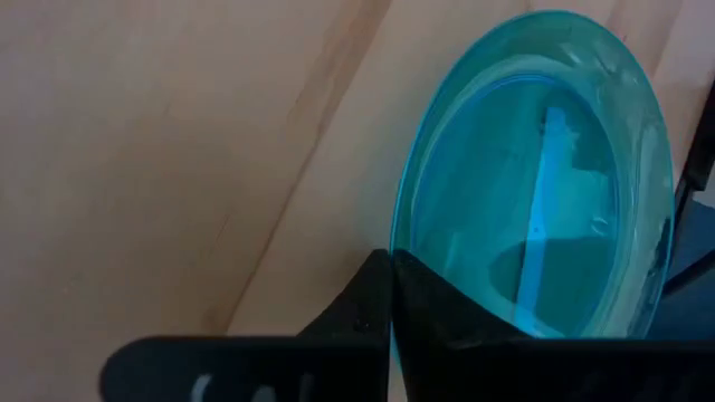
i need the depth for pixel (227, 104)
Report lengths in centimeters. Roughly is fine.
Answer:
9 cm.
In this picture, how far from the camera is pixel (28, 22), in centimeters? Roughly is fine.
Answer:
7 cm.
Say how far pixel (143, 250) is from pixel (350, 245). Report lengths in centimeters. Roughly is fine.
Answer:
6 cm.
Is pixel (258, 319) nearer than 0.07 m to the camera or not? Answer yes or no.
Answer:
No.
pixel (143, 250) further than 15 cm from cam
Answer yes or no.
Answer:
No.
